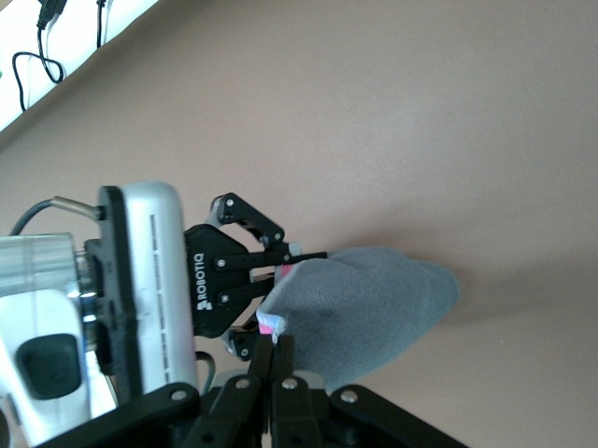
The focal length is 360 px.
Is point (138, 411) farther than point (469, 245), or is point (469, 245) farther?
point (469, 245)

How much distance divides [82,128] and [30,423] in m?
0.662

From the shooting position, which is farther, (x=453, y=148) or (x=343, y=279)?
(x=453, y=148)

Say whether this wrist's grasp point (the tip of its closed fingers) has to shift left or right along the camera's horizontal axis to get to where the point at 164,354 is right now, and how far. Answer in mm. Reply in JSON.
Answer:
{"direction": "left", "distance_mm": 56}

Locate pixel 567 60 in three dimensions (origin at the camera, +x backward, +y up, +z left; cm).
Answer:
(-37.8, 17.5, -28.1)

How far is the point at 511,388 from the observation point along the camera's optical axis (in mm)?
433

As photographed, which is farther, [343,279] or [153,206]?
[343,279]

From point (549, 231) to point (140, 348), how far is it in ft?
1.391

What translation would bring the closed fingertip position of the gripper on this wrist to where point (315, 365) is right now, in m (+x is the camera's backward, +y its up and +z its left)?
(-0.013, -0.009, -0.018)

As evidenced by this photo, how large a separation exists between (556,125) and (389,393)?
39.1 cm

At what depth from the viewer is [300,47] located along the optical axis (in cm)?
49.9

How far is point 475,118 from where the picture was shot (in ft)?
1.376

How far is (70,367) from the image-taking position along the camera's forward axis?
18.5cm

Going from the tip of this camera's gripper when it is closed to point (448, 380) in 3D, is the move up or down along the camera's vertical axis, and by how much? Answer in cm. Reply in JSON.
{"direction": "down", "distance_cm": 14.0}

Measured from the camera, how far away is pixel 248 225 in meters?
0.289

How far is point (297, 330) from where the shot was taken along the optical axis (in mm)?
180

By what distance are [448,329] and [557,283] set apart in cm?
13.3

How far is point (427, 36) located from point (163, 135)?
436 mm

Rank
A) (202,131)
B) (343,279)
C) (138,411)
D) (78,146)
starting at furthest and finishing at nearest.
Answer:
1. (78,146)
2. (202,131)
3. (343,279)
4. (138,411)

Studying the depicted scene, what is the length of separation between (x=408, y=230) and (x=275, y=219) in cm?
19.5

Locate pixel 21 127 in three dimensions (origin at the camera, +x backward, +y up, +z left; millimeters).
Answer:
(-777, 213, 609)

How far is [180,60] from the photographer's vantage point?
1.922ft

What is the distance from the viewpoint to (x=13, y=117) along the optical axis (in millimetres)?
767

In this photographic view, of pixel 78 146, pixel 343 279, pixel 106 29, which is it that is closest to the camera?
pixel 343 279

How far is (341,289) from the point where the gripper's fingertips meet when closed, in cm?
5.3

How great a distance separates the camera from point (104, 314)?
190 millimetres

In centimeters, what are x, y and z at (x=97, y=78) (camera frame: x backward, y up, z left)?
(-66.8, 27.4, 38.0)
